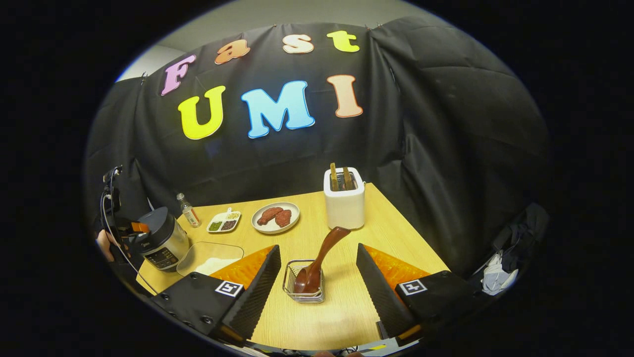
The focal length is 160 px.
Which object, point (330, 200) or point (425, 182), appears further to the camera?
point (425, 182)

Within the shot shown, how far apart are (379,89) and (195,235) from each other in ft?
4.491

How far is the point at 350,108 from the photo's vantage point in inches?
31.83

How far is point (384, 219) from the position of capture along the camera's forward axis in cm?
51.7

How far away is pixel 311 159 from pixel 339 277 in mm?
698

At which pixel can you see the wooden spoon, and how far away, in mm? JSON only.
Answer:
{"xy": [317, 263], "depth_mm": 270}

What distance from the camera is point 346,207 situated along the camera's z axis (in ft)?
1.508

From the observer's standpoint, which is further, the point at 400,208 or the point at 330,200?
the point at 400,208

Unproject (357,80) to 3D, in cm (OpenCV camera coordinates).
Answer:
(24.7, -69.0, 74.6)

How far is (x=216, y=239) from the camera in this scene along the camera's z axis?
52.4 centimetres

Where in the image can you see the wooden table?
[346, 317]

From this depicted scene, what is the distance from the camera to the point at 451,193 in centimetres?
60.6

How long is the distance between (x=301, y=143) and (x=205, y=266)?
2.595 feet

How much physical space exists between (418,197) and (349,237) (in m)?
0.599

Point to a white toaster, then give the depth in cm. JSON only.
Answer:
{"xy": [344, 203], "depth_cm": 45.4}

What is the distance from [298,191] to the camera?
94.2 cm

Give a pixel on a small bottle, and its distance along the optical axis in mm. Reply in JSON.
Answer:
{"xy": [188, 210], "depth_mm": 573}

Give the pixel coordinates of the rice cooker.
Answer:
[161, 240]

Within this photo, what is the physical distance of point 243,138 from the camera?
766mm

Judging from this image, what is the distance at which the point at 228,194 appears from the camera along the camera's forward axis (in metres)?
0.867

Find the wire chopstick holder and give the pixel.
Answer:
(303, 285)

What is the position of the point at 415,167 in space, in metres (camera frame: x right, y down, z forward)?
(0.578, -0.096, 0.803)

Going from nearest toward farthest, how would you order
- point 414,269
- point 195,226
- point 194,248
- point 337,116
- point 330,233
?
point 414,269
point 330,233
point 194,248
point 195,226
point 337,116
